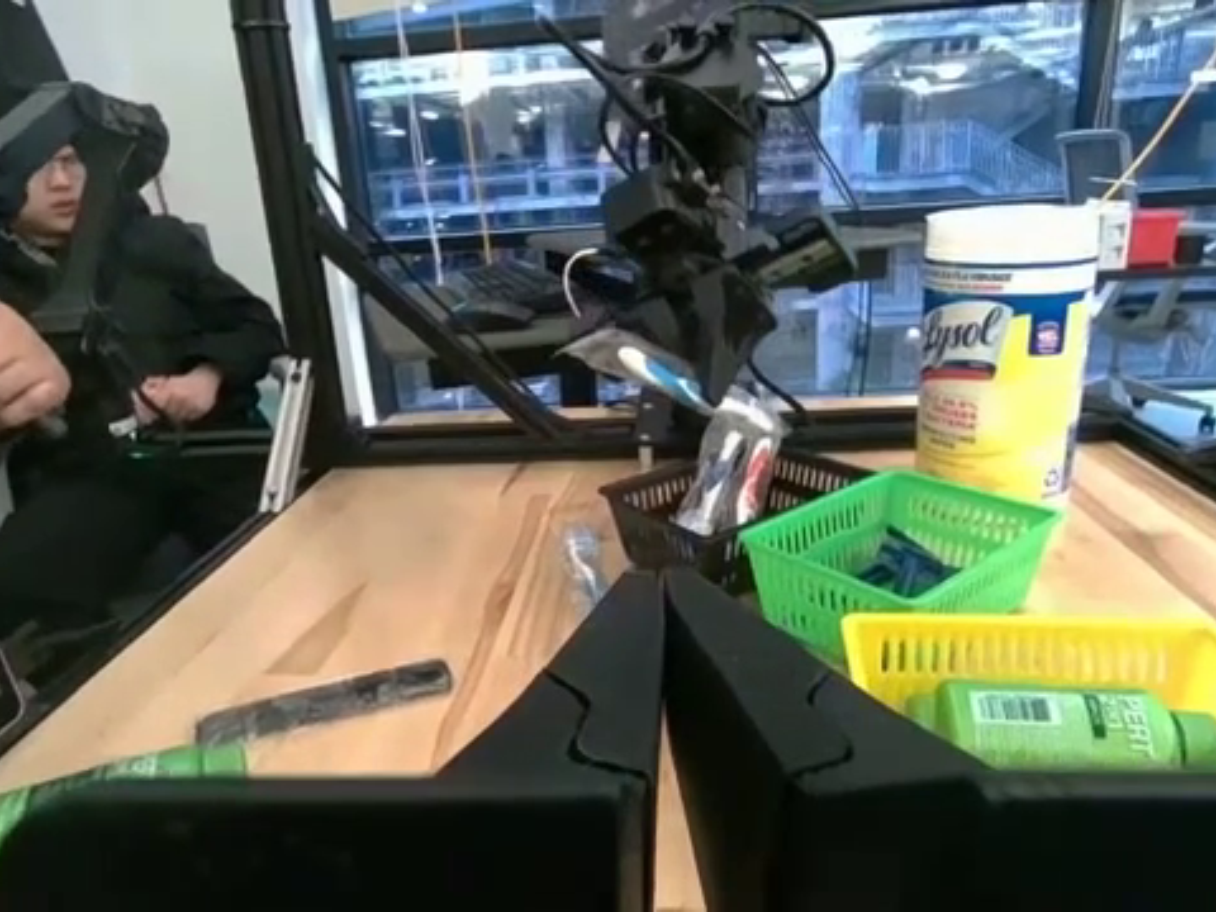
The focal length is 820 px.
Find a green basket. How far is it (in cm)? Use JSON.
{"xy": [976, 515], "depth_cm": 49.9}
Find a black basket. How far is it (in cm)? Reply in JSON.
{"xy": [652, 540], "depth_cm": 51.6}
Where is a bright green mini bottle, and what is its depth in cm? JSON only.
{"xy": [1027, 725], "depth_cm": 30.9}
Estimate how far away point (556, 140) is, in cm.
343.1
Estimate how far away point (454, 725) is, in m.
0.408
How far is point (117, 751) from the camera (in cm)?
40.7
